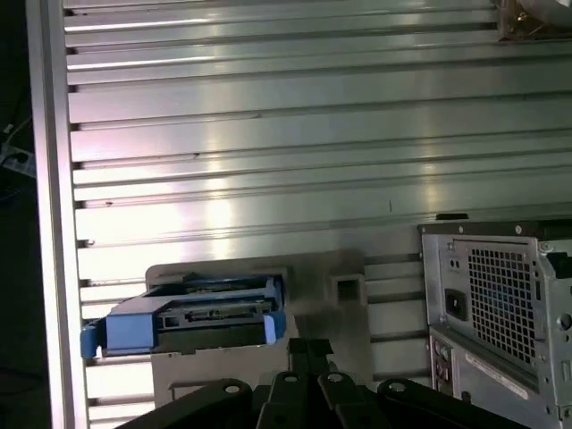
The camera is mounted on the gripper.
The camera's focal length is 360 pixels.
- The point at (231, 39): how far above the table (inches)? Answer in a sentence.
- The point at (231, 39) is 0.0 inches above the table.
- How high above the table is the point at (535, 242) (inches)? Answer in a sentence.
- The point at (535, 242) is 6.6 inches above the table.
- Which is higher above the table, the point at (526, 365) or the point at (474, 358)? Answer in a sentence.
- Of the point at (526, 365) and the point at (474, 358), the point at (526, 365) is higher.
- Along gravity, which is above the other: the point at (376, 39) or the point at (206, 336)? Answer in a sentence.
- The one that's higher is the point at (206, 336).
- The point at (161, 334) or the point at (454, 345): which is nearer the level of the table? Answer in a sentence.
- Of the point at (161, 334) and the point at (454, 345), the point at (454, 345) is lower.
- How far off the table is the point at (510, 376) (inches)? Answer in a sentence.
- Measured up from the table, the point at (510, 376) is at 5.2 inches.
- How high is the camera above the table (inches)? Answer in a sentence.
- The camera is 14.3 inches above the table.
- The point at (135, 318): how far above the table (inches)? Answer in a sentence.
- Measured up from the table, the point at (135, 318) is at 6.3 inches.
